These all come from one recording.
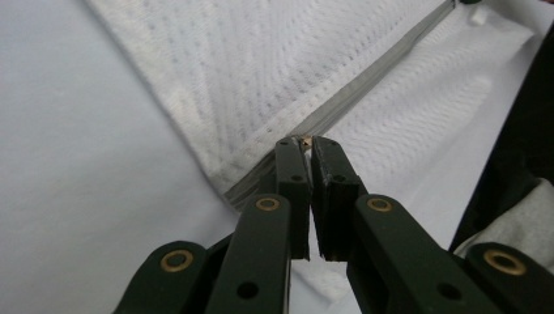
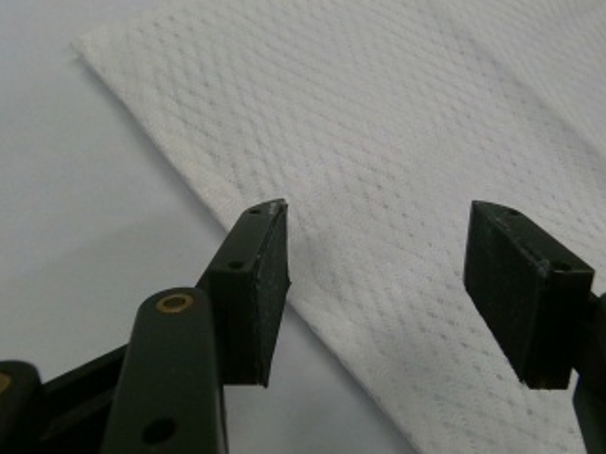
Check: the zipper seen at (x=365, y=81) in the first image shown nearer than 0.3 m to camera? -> yes
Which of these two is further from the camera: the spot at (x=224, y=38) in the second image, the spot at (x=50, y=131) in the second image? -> the spot at (x=224, y=38) in the second image
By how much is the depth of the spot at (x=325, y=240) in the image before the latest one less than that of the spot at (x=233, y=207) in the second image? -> 0.057 m
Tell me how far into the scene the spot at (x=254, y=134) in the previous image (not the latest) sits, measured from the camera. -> 0.114 m
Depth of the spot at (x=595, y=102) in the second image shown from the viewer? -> 0.181 m
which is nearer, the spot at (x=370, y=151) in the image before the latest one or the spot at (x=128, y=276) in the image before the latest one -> the spot at (x=128, y=276) in the image before the latest one
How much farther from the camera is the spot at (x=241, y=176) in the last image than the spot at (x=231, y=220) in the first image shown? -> 0.038 m
